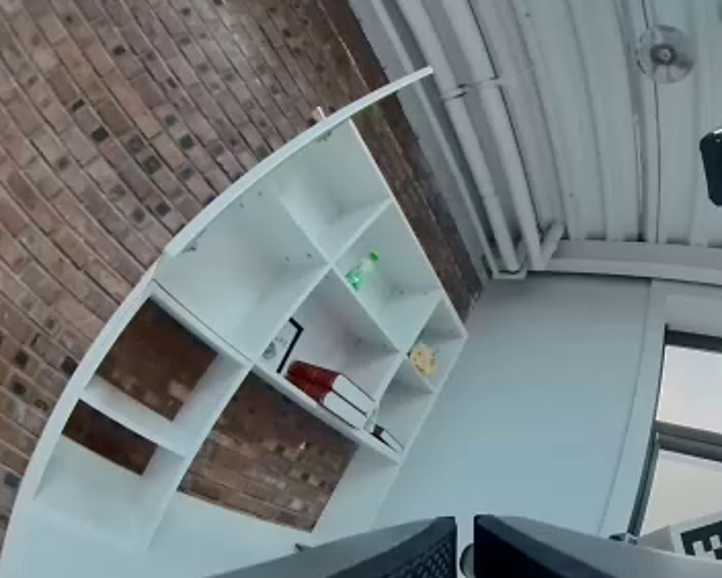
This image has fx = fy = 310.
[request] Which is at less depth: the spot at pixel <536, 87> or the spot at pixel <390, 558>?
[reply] the spot at pixel <390, 558>
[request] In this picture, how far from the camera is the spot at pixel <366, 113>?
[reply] 4.4 ft
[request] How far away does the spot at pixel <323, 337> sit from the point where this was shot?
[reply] 3.7 ft
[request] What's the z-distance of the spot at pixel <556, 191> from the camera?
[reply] 5.3 ft
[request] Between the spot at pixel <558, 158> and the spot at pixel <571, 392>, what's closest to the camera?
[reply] the spot at pixel <571, 392>
